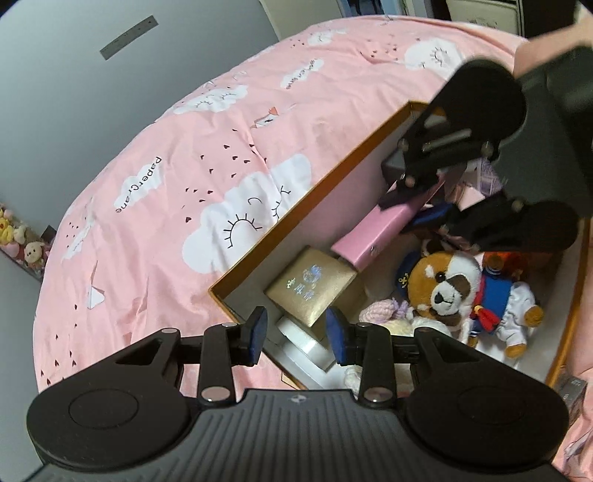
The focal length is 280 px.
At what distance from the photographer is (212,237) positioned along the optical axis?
1.148 ft

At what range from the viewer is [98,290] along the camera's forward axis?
15.32 inches

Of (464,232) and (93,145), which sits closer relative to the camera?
(464,232)

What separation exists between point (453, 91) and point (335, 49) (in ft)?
2.57

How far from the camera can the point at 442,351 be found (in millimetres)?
82

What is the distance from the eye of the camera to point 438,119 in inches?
4.98

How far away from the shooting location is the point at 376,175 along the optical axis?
264 mm

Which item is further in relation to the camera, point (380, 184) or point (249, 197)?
point (249, 197)

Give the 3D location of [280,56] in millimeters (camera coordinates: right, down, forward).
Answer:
(-67, -709, 854)

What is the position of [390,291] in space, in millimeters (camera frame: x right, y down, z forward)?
(81, 40, 234)

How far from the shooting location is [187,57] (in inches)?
56.68

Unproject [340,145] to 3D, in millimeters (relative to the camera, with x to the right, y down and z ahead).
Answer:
(57, -141, 361)

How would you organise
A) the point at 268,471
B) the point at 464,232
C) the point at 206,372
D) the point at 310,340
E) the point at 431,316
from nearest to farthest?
the point at 268,471
the point at 206,372
the point at 464,232
the point at 431,316
the point at 310,340

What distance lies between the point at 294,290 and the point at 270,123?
374 mm

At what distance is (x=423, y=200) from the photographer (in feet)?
0.62

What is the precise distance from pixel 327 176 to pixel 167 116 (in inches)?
27.18

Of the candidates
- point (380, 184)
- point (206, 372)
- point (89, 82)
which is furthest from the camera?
point (89, 82)

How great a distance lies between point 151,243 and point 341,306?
0.35 metres

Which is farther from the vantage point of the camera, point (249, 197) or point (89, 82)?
point (89, 82)

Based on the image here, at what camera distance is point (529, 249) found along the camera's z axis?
0.432 ft

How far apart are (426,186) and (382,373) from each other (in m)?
0.14

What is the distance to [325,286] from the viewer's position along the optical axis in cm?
20.5

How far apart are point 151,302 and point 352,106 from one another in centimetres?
38.1
